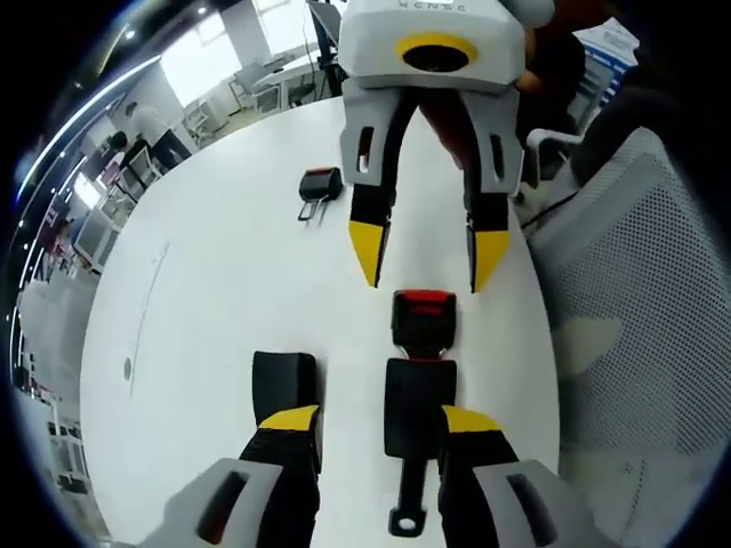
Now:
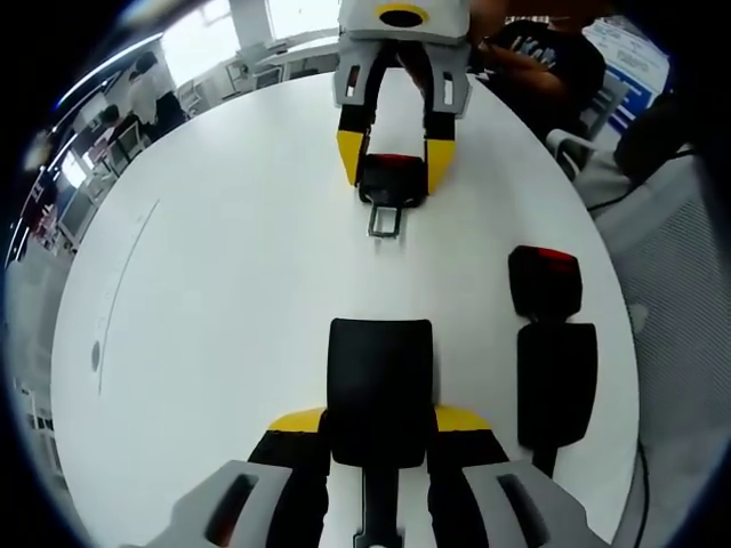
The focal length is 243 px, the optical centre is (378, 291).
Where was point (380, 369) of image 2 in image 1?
[272, 387]
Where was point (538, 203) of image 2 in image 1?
[437, 252]
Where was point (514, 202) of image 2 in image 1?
[409, 256]
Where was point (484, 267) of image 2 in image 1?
[362, 321]
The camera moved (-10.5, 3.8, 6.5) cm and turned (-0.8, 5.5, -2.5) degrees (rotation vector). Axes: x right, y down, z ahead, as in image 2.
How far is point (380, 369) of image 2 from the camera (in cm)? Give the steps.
In image 1: (272, 387)
Lens distortion: too large to triangulate
Estimated depth ≈ 9.7 cm
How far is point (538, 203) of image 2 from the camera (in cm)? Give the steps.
In image 1: (437, 252)
Lens distortion: too large to triangulate
Estimated depth ≈ 17.2 cm
